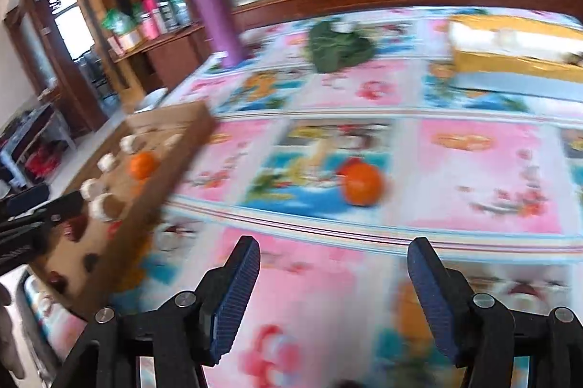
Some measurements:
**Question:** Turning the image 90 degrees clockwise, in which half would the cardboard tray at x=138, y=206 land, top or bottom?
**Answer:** top

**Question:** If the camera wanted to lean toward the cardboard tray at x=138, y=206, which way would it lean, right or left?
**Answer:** left

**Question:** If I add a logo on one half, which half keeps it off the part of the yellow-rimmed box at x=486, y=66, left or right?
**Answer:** left

